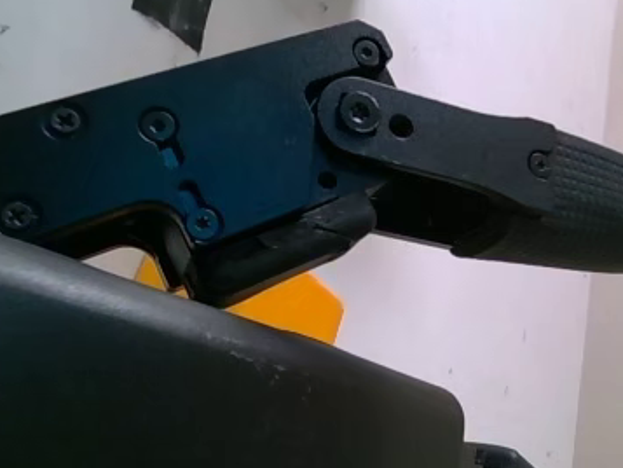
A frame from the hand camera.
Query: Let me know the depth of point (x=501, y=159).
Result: 8.7 centimetres.
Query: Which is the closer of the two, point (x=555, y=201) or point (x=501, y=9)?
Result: Point (x=555, y=201).
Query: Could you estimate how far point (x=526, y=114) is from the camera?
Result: 44.7 centimetres.
